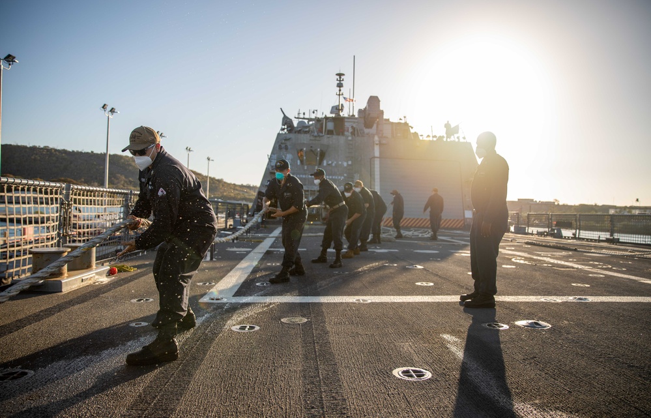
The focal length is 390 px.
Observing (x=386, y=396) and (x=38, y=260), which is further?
(x=38, y=260)

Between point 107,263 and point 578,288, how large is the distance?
7483mm

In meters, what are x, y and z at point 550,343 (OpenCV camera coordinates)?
(1.79, 1.07, 3.07)

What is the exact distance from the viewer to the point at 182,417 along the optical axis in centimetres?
188

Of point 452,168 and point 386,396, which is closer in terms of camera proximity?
point 386,396

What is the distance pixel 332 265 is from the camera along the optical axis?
722 cm

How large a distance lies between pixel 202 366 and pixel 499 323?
2.72m

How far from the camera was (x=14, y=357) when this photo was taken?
2.66 metres

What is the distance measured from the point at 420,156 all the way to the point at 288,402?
27.5 meters

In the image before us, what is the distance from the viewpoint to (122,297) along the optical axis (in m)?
4.56

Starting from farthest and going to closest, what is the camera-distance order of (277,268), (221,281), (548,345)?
1. (277,268)
2. (221,281)
3. (548,345)

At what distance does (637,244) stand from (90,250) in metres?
17.6

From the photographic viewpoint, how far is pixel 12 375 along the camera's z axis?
2.36 metres

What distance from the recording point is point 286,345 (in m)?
2.93

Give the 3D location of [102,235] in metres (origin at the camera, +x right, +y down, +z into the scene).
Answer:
(-1.91, 0.22, 3.31)

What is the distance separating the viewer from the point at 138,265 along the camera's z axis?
7047 mm

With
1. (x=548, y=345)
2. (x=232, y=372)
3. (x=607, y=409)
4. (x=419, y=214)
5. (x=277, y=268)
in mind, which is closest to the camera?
(x=607, y=409)

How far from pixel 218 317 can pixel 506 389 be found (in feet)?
8.36

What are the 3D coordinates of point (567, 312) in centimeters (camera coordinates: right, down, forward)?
(258, 109, 411)

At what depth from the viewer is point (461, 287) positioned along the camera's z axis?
547cm

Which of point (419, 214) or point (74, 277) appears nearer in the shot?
point (74, 277)

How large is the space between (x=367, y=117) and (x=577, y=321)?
27990 mm

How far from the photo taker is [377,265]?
757cm
